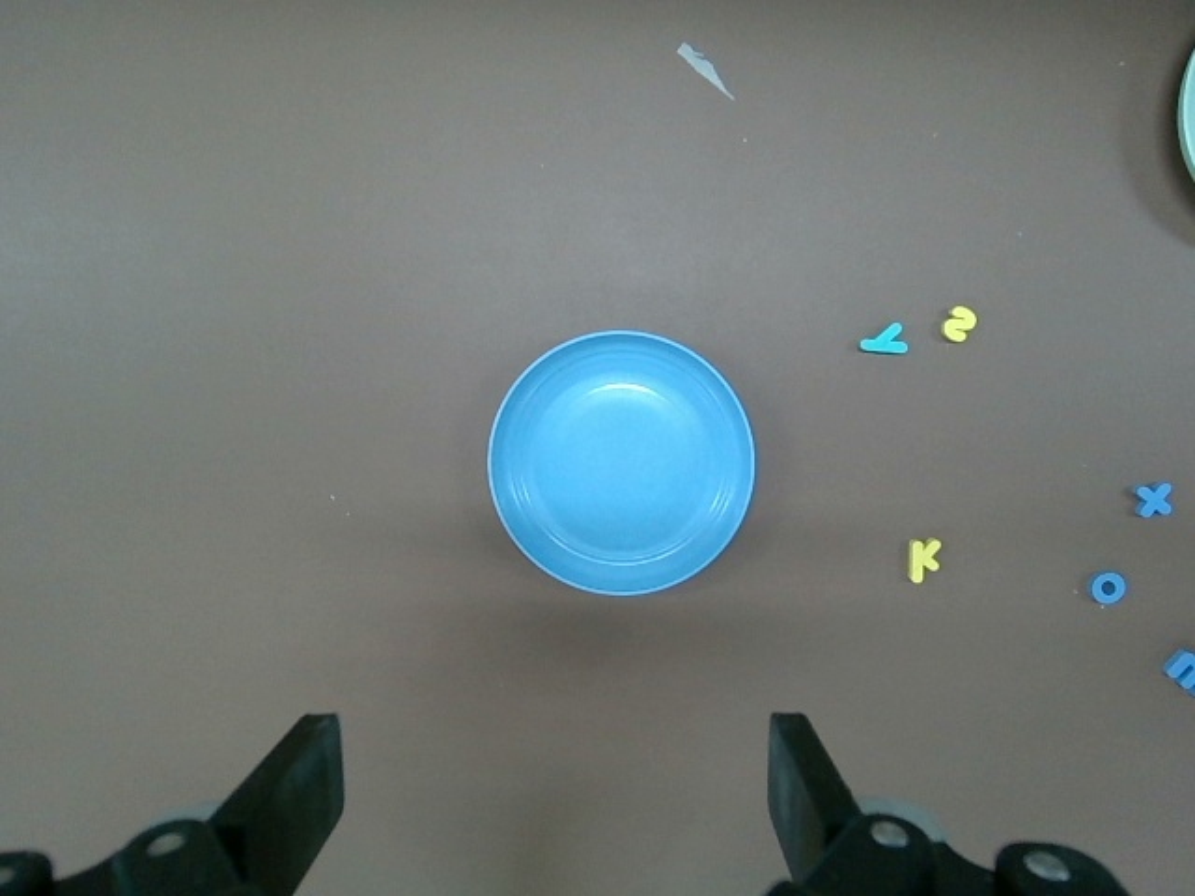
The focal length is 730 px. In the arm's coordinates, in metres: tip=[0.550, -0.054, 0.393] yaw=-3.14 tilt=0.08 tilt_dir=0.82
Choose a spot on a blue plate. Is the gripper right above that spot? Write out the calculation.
Blue plate: at (620, 439)
Where the gripper would land: (619, 461)
Error right in the image ≈ 0.001 m
Error up in the image ≈ 0.017 m
Image right, in the arm's axes = (cos(yaw), sin(yaw)) = (cos(-3.14), sin(-3.14)) = (-1.000, -0.002)
Image up, in the arm's axes = (-sin(yaw), cos(yaw)) = (0.002, -1.000)
Move = error right × image right + error up × image up = 0.001 × (-1.000, -0.002) + 0.017 × (0.002, -1.000) = (-0.001, -0.017) m
Target = tip + move = (0.550, -0.054) + (-0.001, -0.017) = (0.549, -0.071) m
Length of the move = √((-0.001)² + (-0.017)²) = 0.017 m
Lined up (within 0.02 m)? 0.017 < 0.02, so yes
